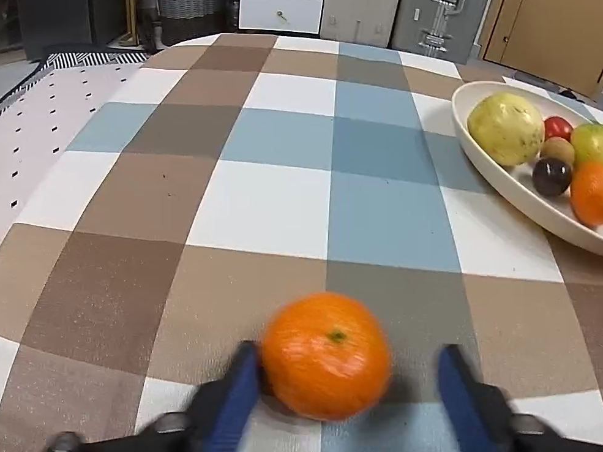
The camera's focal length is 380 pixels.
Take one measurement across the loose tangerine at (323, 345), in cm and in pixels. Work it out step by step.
Real size ≈ 4.5 cm
Endpoints: (316, 293), (335, 420)
Size in the image = sqrt((335 - 316)^2 + (420 - 293)^2) = 128 px
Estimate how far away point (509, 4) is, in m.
1.910
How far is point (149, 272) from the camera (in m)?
0.174
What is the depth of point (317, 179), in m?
0.242
